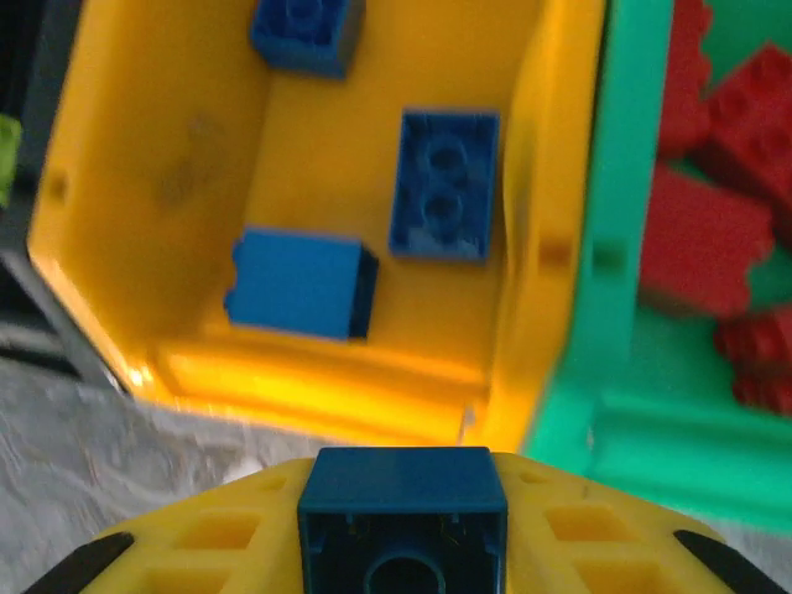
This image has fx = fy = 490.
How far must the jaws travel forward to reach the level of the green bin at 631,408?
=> 0.032 metres
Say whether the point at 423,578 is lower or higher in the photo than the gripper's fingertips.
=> lower
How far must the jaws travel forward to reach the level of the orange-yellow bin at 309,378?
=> 0.043 metres
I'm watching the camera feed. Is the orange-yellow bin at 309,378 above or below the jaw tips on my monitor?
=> above
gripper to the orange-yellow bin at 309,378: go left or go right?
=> left
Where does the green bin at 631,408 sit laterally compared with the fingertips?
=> right: 0.060 metres
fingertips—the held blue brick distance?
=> 0.023 metres
